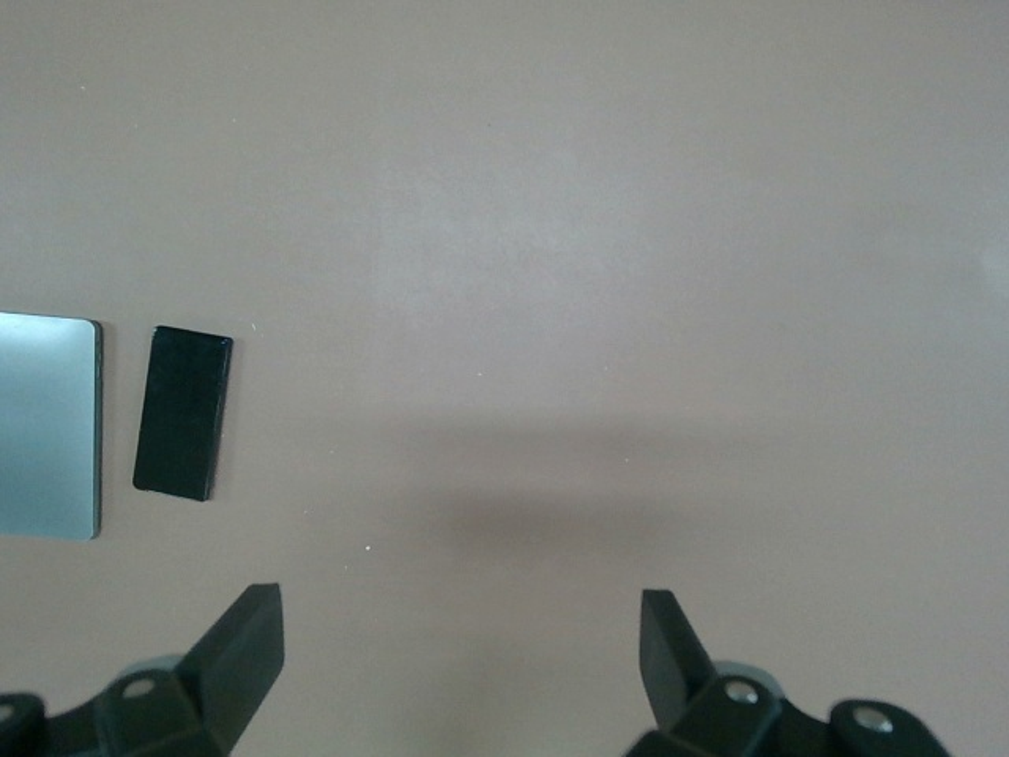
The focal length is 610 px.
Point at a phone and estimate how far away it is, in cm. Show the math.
Position in the image: (183, 412)
Endpoints: (172, 494), (194, 331)
Span in pixels = sqrt((194 - 172)^2 + (494 - 331)^2) = 164 px
Real span ≈ 15.7 cm
Distance = focal length * real span / span in pixels = 610 * 15.7 / 164 = 58.4 cm
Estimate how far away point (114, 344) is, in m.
0.571
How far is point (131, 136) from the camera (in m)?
0.551
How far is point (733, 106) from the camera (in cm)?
53.4
